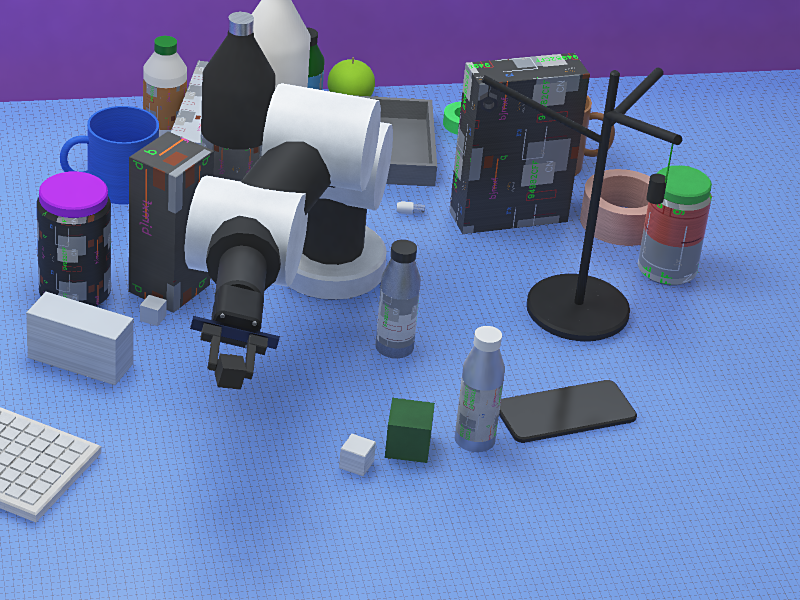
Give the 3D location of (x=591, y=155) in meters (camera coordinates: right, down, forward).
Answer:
(0.258, -0.195, 2.888)

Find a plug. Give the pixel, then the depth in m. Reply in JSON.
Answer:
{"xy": [410, 208], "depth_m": 2.771}

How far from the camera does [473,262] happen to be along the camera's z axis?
8.874 ft

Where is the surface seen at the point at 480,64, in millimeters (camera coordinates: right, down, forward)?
(100, -292, 2659)

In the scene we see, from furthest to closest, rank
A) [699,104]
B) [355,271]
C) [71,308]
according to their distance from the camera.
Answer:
[699,104], [355,271], [71,308]

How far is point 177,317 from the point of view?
8.414 feet

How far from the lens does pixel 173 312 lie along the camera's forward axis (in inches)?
101.16

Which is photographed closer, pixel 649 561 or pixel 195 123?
pixel 649 561

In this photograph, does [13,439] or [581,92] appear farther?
[581,92]

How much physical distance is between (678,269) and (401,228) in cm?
35.8

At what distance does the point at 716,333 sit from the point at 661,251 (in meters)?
0.126

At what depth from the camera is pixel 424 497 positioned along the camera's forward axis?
2.339 meters

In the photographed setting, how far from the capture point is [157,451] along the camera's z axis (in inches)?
93.13

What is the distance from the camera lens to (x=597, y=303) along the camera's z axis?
2631mm

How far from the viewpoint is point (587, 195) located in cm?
276.2

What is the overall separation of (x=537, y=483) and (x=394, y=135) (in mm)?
719

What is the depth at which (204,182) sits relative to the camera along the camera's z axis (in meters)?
2.362

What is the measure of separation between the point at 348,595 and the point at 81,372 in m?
0.459

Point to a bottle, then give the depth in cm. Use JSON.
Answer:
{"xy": [480, 392], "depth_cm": 235.6}
